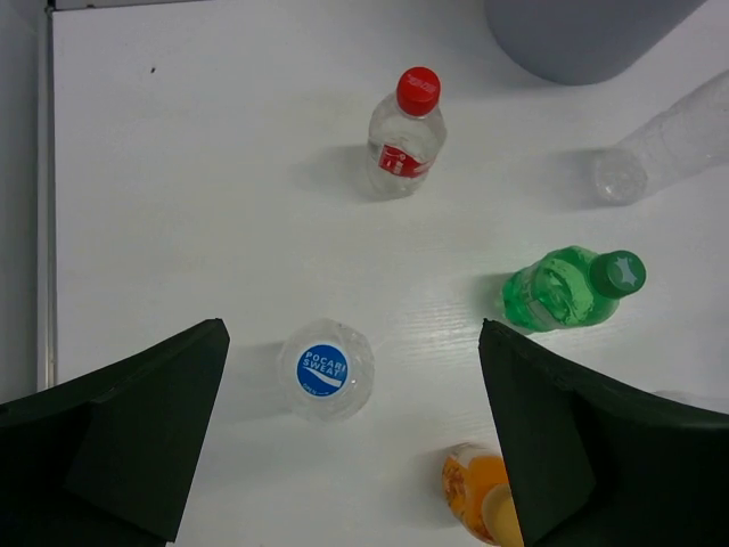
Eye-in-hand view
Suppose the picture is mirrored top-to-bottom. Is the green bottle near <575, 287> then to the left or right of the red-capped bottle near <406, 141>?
right

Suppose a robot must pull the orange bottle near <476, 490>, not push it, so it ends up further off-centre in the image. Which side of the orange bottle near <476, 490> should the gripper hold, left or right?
right

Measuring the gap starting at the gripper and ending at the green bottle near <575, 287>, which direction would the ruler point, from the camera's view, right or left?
right

